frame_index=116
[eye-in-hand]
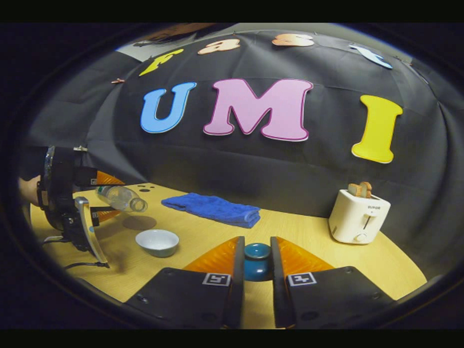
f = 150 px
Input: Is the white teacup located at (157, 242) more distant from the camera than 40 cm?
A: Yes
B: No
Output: B
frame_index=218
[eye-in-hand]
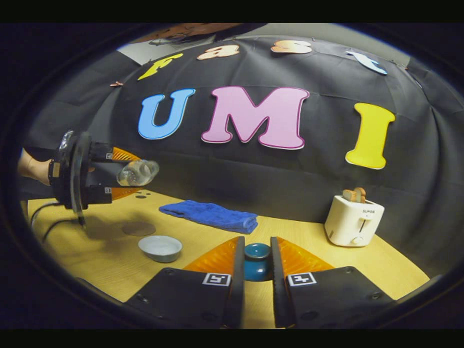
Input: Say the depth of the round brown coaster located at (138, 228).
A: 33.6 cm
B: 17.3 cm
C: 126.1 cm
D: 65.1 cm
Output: A
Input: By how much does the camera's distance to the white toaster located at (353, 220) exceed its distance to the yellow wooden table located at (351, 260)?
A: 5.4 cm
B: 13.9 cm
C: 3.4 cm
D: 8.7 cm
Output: A
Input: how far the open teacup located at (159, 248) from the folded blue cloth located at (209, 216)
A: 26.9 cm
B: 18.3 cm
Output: A
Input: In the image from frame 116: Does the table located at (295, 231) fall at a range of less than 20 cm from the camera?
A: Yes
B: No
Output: B
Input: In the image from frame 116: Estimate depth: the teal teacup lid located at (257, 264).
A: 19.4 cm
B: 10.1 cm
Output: B
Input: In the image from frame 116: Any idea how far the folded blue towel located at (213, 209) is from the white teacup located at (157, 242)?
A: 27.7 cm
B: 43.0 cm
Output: A
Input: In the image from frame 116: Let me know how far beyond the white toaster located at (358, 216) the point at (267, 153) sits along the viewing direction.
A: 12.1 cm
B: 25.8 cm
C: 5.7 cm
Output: B
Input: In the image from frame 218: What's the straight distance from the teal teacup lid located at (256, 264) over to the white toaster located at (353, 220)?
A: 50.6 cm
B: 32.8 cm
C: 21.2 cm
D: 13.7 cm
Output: B
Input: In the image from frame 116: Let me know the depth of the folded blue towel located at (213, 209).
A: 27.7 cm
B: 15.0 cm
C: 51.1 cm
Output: C
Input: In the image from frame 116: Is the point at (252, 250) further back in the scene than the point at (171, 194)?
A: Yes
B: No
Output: B
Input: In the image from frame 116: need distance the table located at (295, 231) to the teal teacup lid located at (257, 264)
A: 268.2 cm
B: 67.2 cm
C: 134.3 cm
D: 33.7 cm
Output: D
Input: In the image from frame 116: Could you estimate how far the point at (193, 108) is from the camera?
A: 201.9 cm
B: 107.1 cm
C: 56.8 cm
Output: C
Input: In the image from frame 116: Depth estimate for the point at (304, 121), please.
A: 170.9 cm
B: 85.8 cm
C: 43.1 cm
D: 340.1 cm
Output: C
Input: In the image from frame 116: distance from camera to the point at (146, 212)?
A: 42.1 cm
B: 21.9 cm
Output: A
